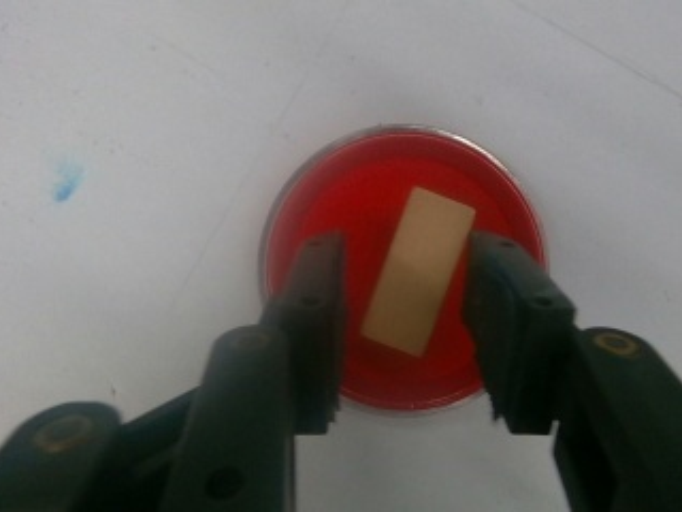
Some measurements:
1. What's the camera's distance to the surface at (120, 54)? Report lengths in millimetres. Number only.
144
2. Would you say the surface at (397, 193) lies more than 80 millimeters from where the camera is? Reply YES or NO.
YES
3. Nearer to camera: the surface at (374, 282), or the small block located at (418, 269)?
small block located at (418, 269)
